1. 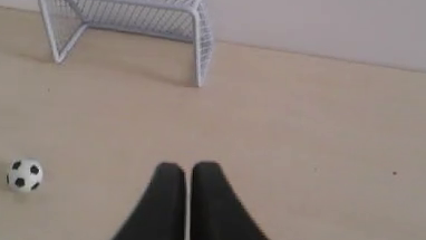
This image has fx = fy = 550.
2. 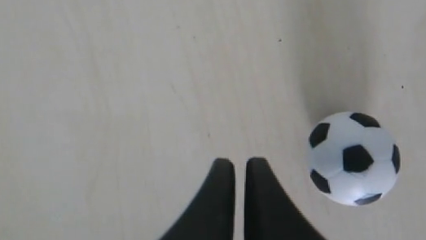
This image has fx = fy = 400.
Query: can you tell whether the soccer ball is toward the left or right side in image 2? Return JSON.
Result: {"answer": "right"}
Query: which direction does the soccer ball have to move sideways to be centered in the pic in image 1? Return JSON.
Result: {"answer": "right"}
